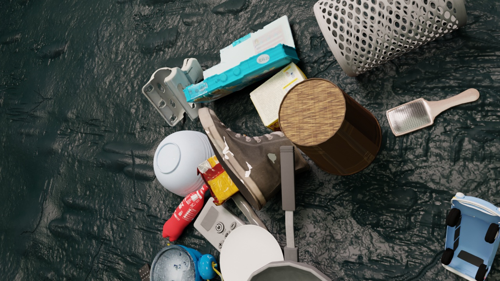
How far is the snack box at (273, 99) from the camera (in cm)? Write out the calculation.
Opposite edges: (257, 112), (306, 76)
Physical size across the line of sight ≈ 11.5 cm
Apparent size = √((306 - 257)² + (112 - 76)²) = 61 px
Focal length ≈ 360 px
Distance = focal length × physical size / apparent size = 360 × 11.5 / 61 = 67.9 cm
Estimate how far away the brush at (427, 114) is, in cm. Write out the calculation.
Opposite edges: (389, 123), (479, 93)
Physical size across the line of sight ≈ 15.3 cm
Apparent size = √((479 - 389)² + (123 - 93)²) = 95 px
Distance = focal length × physical size / apparent size = 360 × 15.3 / 95 = 58.0 cm
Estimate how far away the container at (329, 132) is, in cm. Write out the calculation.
Opposite edges: (289, 89), (373, 161)
Physical size across the line of sight ≈ 17.5 cm
Apparent size = √((373 - 289)² + (161 - 89)²) = 111 px
Distance = focal length × physical size / apparent size = 360 × 17.5 / 111 = 56.8 cm
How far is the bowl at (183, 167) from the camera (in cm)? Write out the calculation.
Opposite edges: (183, 130), (183, 197)
Physical size across the line of sight ≈ 14.3 cm
Apparent size = 197 - 130 = 67 px
Distance = focal length × physical size / apparent size = 360 × 14.3 / 67 = 76.8 cm
